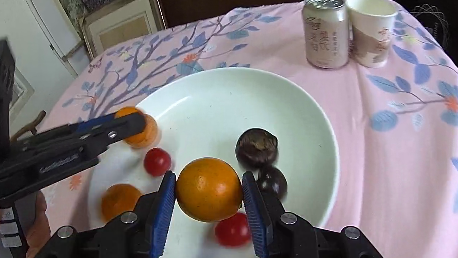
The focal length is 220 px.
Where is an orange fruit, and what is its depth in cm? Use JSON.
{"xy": [207, 187], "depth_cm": 10.9}
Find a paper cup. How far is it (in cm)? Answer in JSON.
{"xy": [372, 15], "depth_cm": 17.8}
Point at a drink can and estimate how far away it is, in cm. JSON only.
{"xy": [327, 37], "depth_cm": 22.6}
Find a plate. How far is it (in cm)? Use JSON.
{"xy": [201, 112], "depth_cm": 27.5}
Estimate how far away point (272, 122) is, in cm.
22.7
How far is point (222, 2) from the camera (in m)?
0.95
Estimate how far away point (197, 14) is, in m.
1.02
